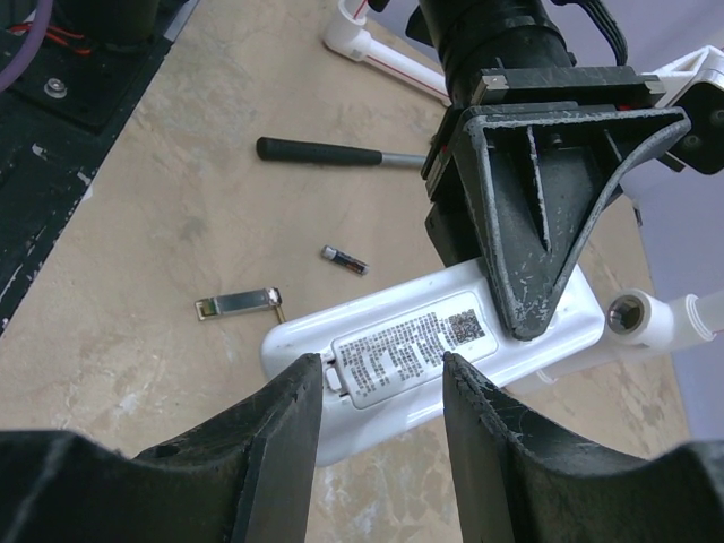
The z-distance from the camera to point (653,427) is 553 mm.
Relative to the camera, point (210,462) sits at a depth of 64 mm.
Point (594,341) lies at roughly 185 mm from the camera.
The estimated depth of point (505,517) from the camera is 64 mm.
